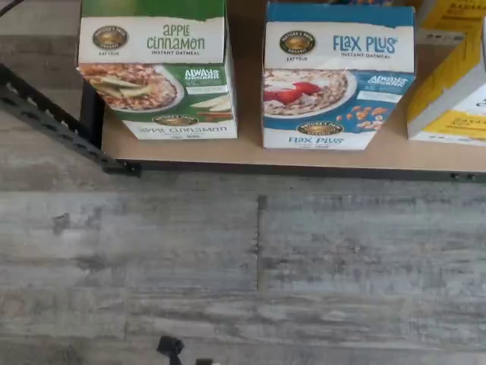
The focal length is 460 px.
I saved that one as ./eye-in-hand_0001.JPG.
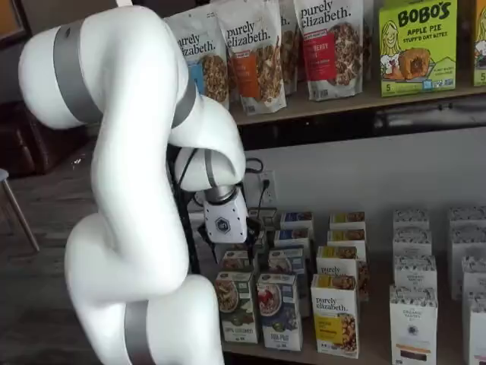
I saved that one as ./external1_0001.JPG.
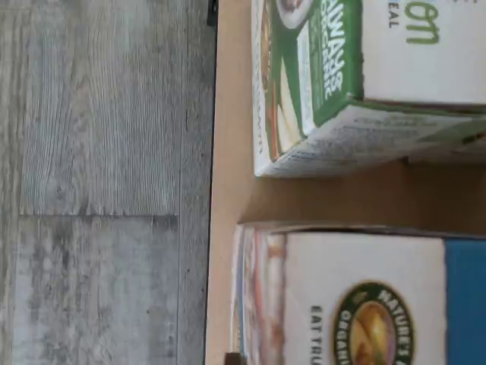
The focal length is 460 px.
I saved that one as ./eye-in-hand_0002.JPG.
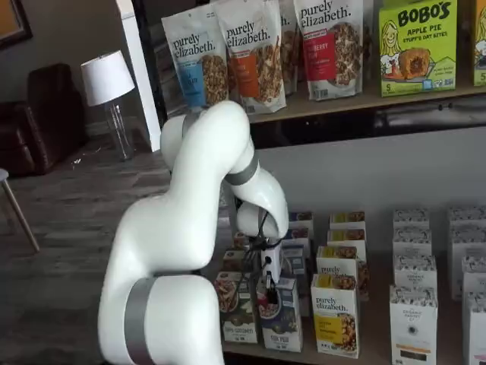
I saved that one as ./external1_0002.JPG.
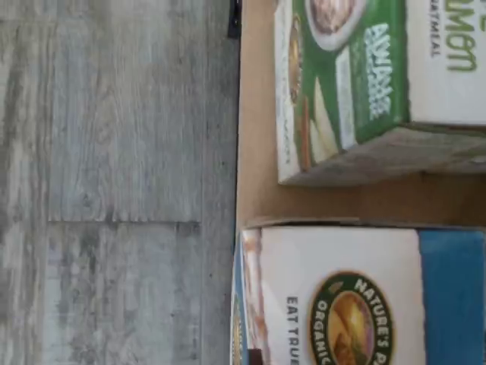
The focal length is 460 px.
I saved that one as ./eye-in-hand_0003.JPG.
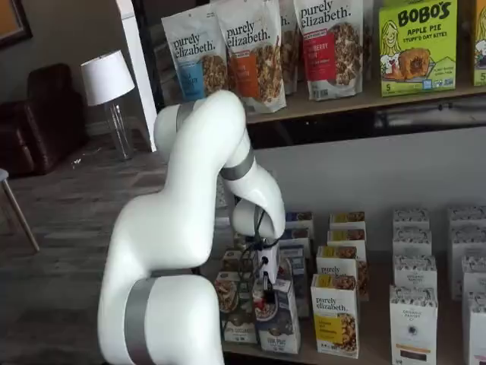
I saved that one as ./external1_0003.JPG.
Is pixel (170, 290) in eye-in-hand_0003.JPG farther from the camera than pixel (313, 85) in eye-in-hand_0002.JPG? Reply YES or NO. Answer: YES
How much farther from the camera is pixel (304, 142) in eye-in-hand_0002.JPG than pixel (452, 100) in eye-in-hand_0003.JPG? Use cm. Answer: 4.4cm
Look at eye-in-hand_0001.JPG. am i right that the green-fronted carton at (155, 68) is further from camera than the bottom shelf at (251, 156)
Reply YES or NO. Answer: NO
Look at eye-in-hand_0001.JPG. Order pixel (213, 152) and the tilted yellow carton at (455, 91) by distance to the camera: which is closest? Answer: the tilted yellow carton at (455, 91)
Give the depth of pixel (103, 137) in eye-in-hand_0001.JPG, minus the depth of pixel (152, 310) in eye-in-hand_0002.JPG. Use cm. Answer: 19.7cm
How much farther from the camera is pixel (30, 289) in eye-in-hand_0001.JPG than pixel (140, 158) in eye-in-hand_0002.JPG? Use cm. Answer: 24.5cm
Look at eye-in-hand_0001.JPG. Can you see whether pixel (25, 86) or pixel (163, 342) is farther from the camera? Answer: pixel (163, 342)
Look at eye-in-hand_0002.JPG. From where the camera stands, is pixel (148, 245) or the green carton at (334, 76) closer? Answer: the green carton at (334, 76)
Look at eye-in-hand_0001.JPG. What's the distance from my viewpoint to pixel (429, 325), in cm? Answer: roughly 61.3cm
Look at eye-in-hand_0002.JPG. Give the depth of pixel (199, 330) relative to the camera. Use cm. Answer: roughly 39.0cm
